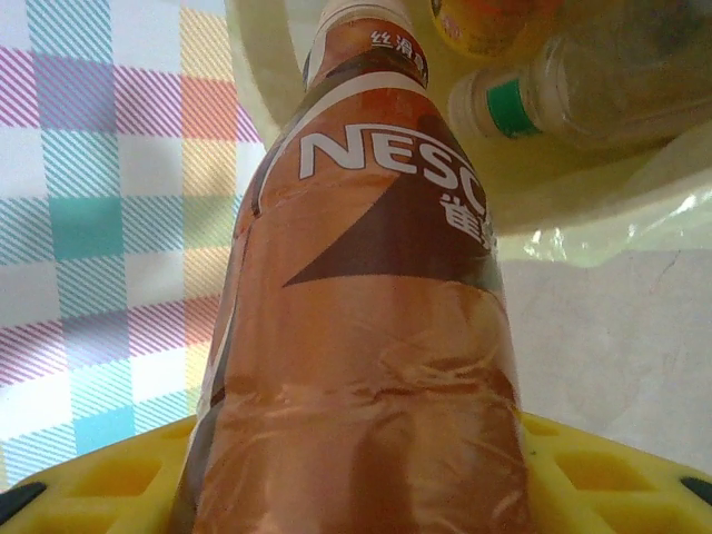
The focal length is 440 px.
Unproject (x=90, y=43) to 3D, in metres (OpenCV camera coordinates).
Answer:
(-0.332, -0.287, 0.552)

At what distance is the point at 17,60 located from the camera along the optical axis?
51.4 cm

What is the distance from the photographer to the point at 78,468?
0.067m

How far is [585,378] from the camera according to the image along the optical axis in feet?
1.277

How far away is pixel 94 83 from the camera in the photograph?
0.566m

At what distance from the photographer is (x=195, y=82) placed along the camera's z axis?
64.1 cm

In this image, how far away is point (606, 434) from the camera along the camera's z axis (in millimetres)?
379

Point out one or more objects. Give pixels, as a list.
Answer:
- green band (512, 109)
- orange-brown plastic bottle (366, 334)
- bin (545, 195)

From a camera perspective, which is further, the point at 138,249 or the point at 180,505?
the point at 138,249

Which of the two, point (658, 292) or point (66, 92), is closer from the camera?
point (658, 292)

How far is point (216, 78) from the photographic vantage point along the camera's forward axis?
65.8 cm

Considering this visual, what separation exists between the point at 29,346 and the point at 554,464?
0.731 metres

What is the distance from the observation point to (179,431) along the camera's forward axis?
0.080m

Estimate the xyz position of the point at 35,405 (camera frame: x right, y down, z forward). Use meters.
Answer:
(-0.464, 0.201, 0.636)

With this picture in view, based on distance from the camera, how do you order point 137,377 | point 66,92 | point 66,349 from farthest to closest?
1. point 137,377
2. point 66,349
3. point 66,92

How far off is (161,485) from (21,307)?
0.674 m

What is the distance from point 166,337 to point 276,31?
0.636 metres

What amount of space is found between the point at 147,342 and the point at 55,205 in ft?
0.830
